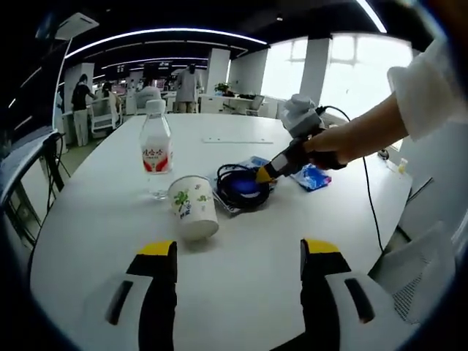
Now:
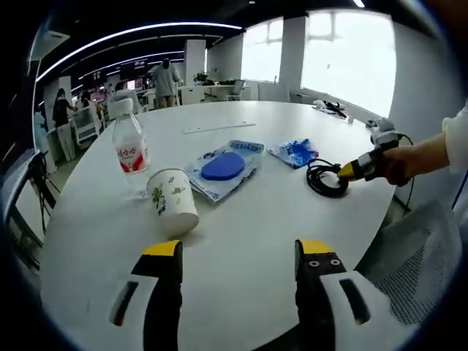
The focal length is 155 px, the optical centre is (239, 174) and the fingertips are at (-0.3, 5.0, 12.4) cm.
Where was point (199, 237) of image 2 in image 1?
[215, 244]
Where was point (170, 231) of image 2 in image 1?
[187, 235]
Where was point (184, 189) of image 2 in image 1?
[209, 198]
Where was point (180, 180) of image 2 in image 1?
[206, 189]
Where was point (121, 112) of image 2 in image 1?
[152, 111]
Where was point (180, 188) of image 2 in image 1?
[205, 196]
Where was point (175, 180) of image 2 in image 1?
[201, 188]
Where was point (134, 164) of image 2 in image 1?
[158, 165]
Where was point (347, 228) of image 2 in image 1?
[353, 251]
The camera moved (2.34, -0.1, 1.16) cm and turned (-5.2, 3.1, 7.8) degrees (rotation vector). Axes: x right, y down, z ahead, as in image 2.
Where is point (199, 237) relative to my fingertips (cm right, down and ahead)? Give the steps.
Same point in image 1: (215, 244)
Lens distortion: too large to triangulate
Depth ≈ 20.1 cm
Right of the camera ≈ -5.5 cm
Down from the camera ≈ 8.9 cm
Offset = (right, down, depth) - fingertips = (-5.5, 8.9, 20.1) - (-0.3, 5.0, 12.4) = (-5.2, 3.9, 7.7) cm
Between the fingers? no
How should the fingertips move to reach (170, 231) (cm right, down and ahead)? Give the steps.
Same point in image 1: (187, 235)
Lens distortion: too large to triangulate
Depth ≈ 18.4 cm
Right of the camera ≈ -9.3 cm
Down from the camera ≈ 7.7 cm
Offset = (right, down, depth) - fingertips = (-9.3, 7.7, 18.4) - (-0.3, 5.0, 12.4) = (-9.0, 2.7, 6.0) cm
Between the fingers? no
